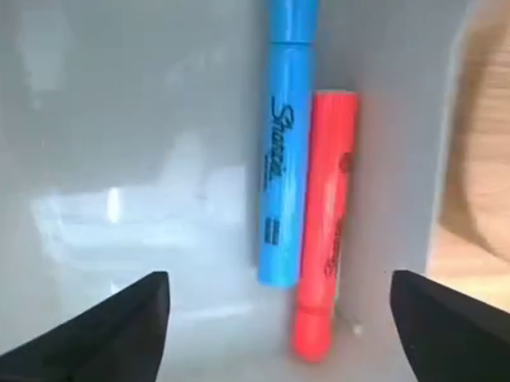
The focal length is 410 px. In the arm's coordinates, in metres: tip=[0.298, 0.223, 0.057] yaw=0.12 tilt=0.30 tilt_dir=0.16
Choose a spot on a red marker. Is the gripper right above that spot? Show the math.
Red marker: at (327, 211)
Going straight down, the gripper lands at: (224, 216)
Error right in the image ≈ 0.036 m
Error up in the image ≈ 0.005 m
Image right, in the arm's axes = (cos(yaw), sin(yaw)) = (cos(0.12), sin(0.12)) = (0.993, 0.120)
Image up, in the arm's axes = (-sin(yaw), cos(yaw)) = (-0.120, 0.993)
Move = error right × image right + error up × image up = 0.036 × (0.993, 0.120) + 0.005 × (-0.120, 0.993) = (0.035, 0.009) m
Goal = tip + move = (0.298, 0.223) + (0.035, 0.009) = (0.333, 0.232) m
Length of the move = √(0.035² + 0.009²) = 0.036 m
Lined up (within 0.02 m)? 0.036 ≥ 0.02, so no
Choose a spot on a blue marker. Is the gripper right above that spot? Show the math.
Blue marker: at (285, 129)
Going straight down, the gripper lands at: (224, 216)
Error right in the image ≈ 0.018 m
Error up in the image ≈ 0.036 m
Image right, in the arm's axes = (cos(yaw), sin(yaw)) = (cos(0.12), sin(0.12)) = (0.993, 0.120)
Image up, in the arm's axes = (-sin(yaw), cos(yaw)) = (-0.120, 0.993)
Move = error right × image right + error up × image up = 0.018 × (0.993, 0.120) + 0.036 × (-0.120, 0.993) = (0.014, 0.038) m
Goal = tip + move = (0.298, 0.223) + (0.014, 0.038) = (0.312, 0.261) m
Length of the move = √(0.014² + 0.038²) = 0.040 m
Lined up (within 0.02 m)? 0.040 ≥ 0.02, so no
